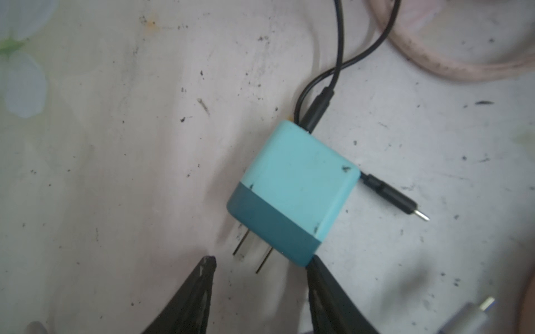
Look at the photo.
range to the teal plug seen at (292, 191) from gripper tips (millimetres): 45
